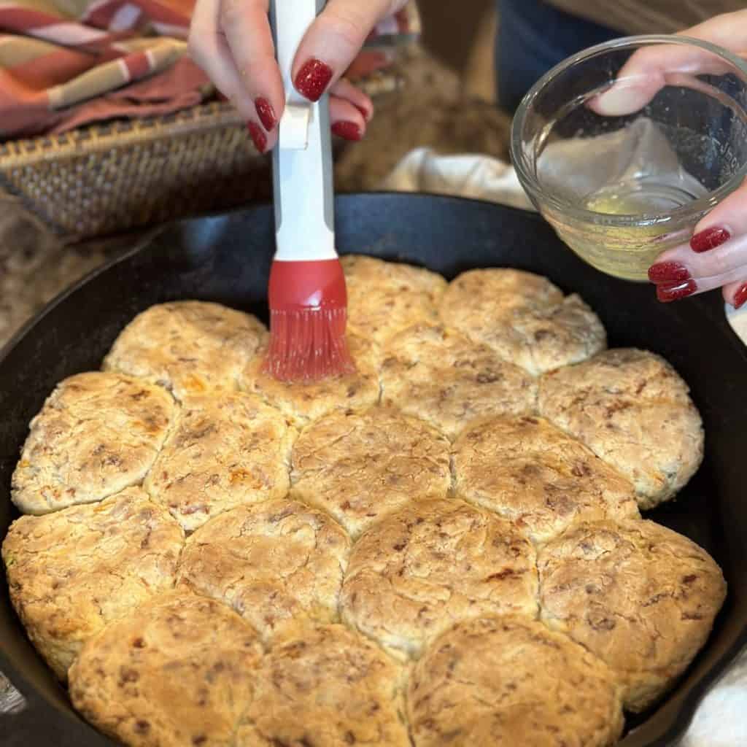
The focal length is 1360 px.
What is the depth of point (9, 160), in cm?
63.0
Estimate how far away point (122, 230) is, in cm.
72.9
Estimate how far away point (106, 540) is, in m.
0.51
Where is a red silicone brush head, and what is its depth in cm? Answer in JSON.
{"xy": [308, 320], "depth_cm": 57.1}
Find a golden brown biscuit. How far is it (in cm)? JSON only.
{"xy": [436, 573], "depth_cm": 49.2}
